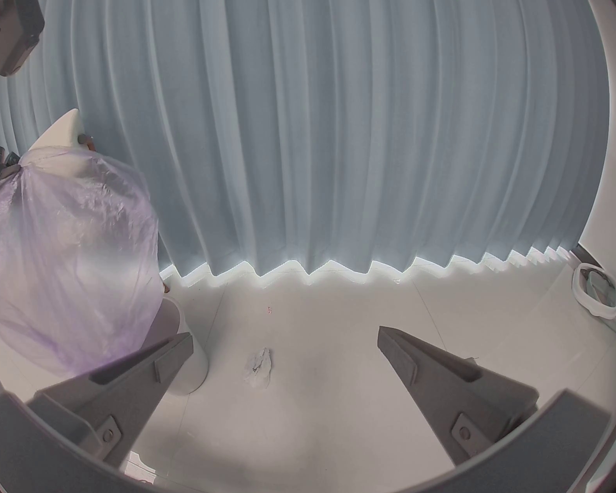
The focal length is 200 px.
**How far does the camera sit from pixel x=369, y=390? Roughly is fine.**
roughly 21 inches

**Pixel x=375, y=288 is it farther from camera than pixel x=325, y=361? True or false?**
true

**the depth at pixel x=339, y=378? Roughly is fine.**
roughly 22 inches

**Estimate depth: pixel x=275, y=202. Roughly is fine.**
roughly 31 inches

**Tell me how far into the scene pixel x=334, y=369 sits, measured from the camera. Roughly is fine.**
roughly 23 inches

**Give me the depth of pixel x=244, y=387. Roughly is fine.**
roughly 21 inches

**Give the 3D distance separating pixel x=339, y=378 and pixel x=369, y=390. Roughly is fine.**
roughly 4 inches

